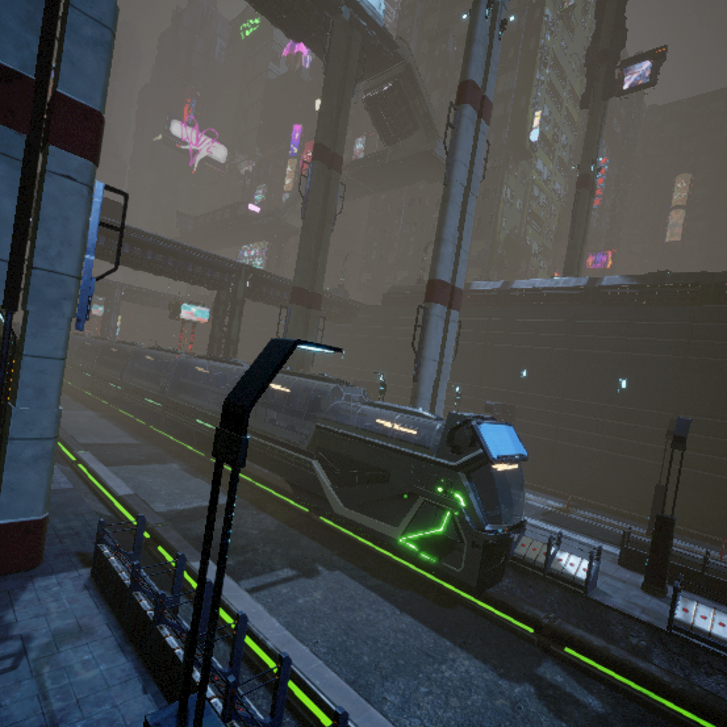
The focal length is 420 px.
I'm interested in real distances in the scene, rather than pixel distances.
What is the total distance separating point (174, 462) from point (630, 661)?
22012mm

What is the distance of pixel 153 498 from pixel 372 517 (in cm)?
970

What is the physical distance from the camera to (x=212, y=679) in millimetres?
5600

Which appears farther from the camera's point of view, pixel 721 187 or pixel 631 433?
pixel 721 187

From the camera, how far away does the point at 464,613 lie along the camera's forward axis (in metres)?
12.2

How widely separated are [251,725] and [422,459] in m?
8.36

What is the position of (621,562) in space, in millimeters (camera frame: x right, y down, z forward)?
(9359, 7235, 15022)

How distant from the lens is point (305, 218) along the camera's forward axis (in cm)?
2667

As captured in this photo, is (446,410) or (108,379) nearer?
(446,410)

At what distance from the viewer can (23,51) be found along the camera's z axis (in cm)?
842

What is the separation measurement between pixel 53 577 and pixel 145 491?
9.71m

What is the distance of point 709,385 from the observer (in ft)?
73.7

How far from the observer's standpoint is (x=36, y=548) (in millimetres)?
9082

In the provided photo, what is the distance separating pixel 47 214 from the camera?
887 cm

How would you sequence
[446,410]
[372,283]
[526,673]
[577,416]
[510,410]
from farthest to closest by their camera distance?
[372,283] > [446,410] > [510,410] > [577,416] > [526,673]

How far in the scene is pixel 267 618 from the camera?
9297 mm

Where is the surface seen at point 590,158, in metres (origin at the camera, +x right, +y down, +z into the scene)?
(16.40, -14.72, 31.10)

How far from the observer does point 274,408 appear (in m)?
19.0

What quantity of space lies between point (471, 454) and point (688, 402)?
18.4 meters

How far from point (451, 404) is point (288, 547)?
20.6 meters

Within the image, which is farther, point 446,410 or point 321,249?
point 446,410

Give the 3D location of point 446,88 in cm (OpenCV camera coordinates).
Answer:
(977, -3230, 5118)

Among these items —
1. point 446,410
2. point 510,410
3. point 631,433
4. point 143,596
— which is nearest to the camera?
point 143,596
